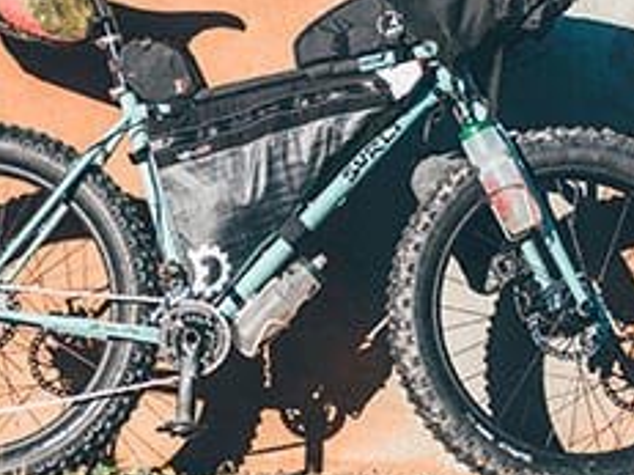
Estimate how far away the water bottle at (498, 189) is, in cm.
387.3
